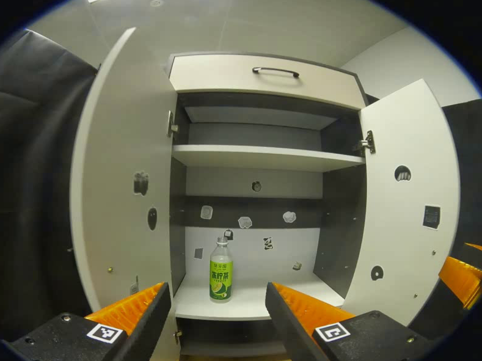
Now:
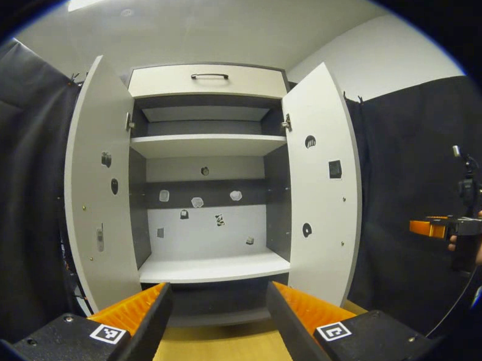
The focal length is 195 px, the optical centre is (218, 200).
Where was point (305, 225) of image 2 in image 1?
[376, 268]
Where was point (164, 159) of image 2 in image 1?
[208, 169]
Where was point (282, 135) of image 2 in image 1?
[359, 155]
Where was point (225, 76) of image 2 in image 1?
[294, 74]
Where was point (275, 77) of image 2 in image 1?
[350, 82]
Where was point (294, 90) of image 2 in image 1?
[379, 104]
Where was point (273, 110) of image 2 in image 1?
[343, 121]
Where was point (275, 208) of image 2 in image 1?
[330, 233]
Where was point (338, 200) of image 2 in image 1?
[426, 252]
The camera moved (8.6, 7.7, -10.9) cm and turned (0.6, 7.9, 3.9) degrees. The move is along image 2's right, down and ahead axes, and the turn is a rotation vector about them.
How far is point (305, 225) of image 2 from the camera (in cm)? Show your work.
Match in image 1: (376, 268)
Lens distortion: too large to triangulate
Estimated depth ≈ 45.2 cm
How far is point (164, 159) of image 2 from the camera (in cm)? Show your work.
Match in image 1: (208, 169)
Lens distortion: too large to triangulate
Estimated depth ≈ 73.0 cm
